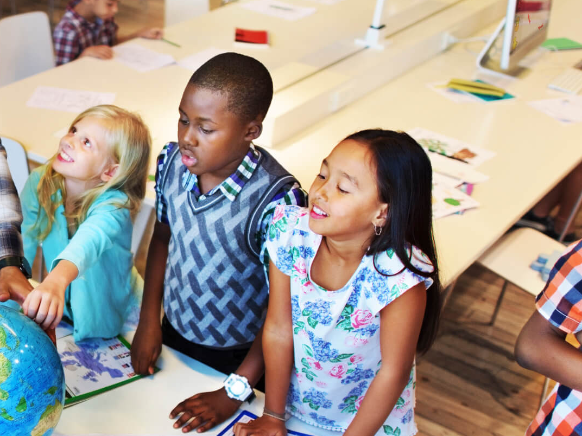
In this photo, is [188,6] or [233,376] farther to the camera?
[188,6]

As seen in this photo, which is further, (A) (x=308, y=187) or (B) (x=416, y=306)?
(A) (x=308, y=187)

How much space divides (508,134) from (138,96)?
143 cm

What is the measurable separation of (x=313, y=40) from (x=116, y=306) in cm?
219

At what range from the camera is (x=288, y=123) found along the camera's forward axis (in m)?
2.92

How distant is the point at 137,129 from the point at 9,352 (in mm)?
962

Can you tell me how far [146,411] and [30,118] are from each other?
152cm

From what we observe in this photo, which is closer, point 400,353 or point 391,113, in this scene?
point 400,353

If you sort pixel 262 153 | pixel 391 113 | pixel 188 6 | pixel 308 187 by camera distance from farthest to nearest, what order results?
pixel 188 6, pixel 391 113, pixel 308 187, pixel 262 153

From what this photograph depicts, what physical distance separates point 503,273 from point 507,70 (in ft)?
4.09

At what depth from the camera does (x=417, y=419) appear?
9.31 feet

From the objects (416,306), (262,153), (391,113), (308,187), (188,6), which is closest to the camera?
(416,306)

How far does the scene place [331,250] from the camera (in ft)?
5.49

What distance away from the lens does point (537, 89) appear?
3.69 m

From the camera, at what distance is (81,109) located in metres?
2.99

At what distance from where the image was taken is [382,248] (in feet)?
5.35

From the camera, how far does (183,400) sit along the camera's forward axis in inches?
69.9

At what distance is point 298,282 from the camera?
1.67 m

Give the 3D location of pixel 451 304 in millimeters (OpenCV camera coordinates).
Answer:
(657, 354, 3493)

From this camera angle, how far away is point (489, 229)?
102 inches

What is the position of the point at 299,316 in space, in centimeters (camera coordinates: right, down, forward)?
(2, 20, 170)

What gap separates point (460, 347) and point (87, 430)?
190 centimetres

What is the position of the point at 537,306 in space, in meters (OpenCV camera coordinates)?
(0.46, 0.16, 1.59)
